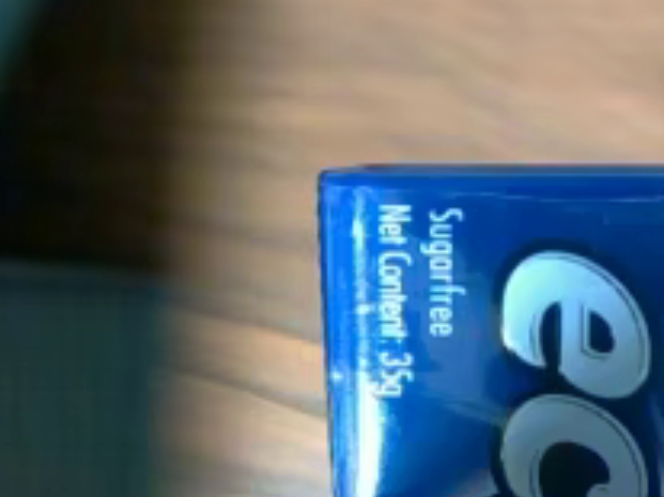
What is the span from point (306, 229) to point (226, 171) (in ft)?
0.081

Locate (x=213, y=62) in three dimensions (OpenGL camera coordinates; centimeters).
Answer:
(-2.6, 4.3, -24.9)

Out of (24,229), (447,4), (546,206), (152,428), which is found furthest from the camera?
(24,229)

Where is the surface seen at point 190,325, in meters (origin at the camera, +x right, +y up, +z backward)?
(-0.030, -0.017, -0.247)

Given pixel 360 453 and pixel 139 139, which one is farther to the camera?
pixel 139 139

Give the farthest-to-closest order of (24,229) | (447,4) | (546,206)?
(24,229) → (447,4) → (546,206)

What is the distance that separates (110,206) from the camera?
0.853ft

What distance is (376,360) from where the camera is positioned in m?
0.080

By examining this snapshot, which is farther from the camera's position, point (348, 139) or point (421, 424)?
point (348, 139)

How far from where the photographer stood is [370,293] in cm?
8.0

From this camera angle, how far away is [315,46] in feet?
0.774

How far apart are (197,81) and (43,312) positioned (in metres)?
0.067

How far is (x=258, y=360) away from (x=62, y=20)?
9.9 cm

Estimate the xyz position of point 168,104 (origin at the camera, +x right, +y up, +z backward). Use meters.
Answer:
(-0.036, 0.033, -0.254)

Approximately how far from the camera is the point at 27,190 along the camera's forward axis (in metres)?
0.272

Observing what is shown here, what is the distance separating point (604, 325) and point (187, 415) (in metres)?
0.182

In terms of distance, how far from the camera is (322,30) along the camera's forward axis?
235mm

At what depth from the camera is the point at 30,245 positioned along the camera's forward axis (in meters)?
0.270

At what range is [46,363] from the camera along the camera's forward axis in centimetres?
21.6

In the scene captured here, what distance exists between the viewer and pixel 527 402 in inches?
3.01

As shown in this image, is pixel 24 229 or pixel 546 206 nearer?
pixel 546 206

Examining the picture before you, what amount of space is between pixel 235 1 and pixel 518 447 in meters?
0.188
